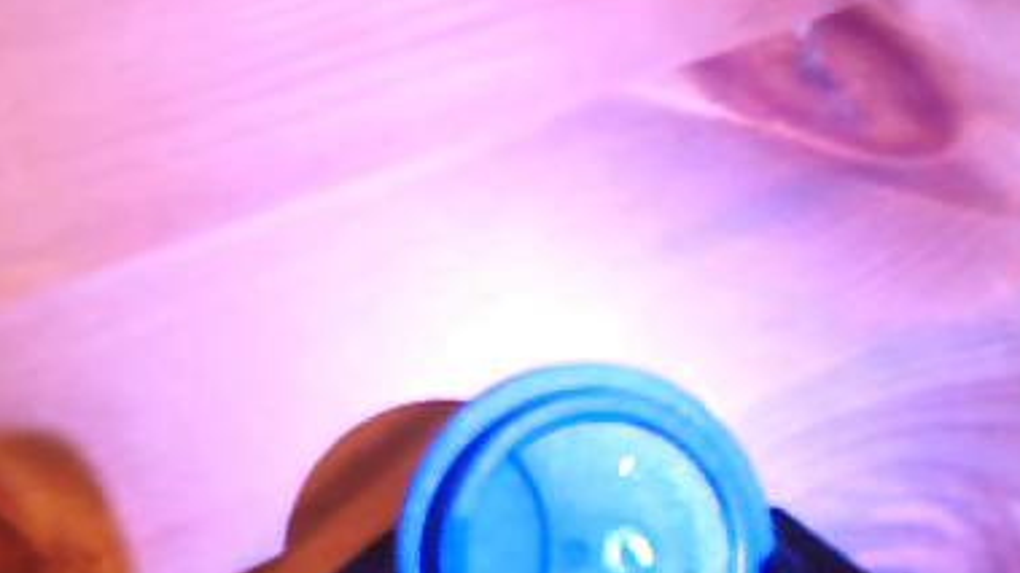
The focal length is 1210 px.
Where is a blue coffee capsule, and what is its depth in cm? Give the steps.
Position in the image: (582, 542)
Endpoints: (399, 560), (765, 560)
Size in pixels = 765 - 399 = 366 px
Physical size ~ 3.4 cm
Distance from the camera = focal length * physical size / size in pixels = 1210 * 3.4 / 366 = 11.2 cm
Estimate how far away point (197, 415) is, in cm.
14.8
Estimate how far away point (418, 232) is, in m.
0.158
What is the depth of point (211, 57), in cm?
15.7
